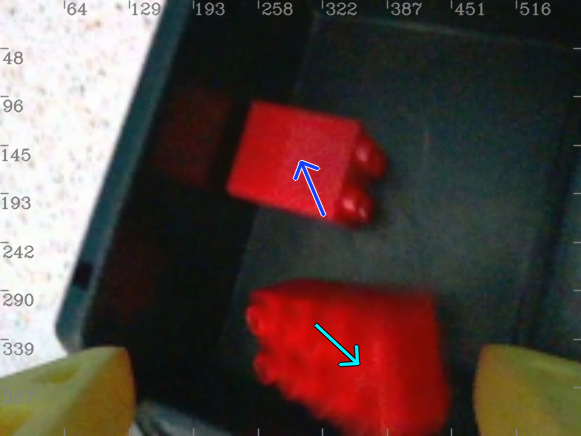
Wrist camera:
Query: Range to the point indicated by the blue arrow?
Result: 17.7 centimetres
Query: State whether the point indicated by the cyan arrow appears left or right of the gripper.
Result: right
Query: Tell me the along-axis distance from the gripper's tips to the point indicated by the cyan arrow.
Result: 3.5 centimetres
